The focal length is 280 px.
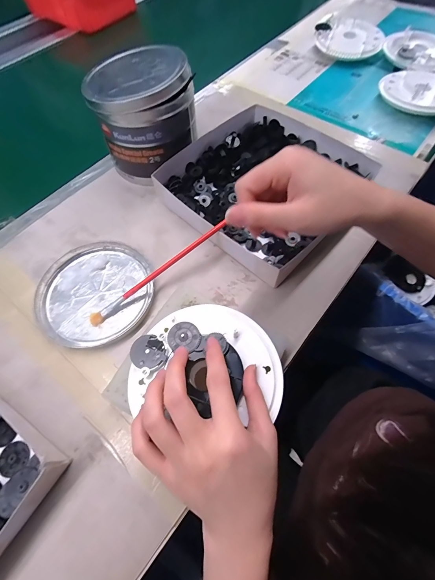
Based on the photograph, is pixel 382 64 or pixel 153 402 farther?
pixel 382 64

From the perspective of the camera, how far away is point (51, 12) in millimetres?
650

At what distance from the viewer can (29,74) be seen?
59.0cm

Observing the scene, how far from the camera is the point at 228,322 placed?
0.25 m

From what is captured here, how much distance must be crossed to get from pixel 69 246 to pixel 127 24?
706 mm

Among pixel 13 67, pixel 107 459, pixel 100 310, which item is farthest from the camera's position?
pixel 13 67

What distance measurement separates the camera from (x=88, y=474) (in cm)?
23.8

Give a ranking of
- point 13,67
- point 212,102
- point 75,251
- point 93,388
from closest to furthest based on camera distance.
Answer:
1. point 93,388
2. point 75,251
3. point 212,102
4. point 13,67

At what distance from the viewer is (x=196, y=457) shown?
16.9cm

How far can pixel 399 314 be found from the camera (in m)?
0.48

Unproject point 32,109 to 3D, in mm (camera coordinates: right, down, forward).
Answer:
(-414, -402, 620)

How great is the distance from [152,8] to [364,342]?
2193 millimetres

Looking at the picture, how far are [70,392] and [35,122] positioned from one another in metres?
0.66

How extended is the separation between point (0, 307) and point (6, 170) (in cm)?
48.6

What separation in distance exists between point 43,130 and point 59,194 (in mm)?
401

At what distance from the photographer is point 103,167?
0.41 meters

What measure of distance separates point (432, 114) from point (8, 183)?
32.70 inches

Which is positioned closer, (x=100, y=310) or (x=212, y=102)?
(x=100, y=310)

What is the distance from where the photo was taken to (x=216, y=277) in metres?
0.32

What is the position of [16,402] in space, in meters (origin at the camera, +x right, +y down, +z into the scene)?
(-0.190, 0.106, 0.262)

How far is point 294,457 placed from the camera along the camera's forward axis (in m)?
0.37

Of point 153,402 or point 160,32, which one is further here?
point 160,32

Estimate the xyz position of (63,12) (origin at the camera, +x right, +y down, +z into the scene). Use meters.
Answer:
(-0.343, -0.620, 0.620)
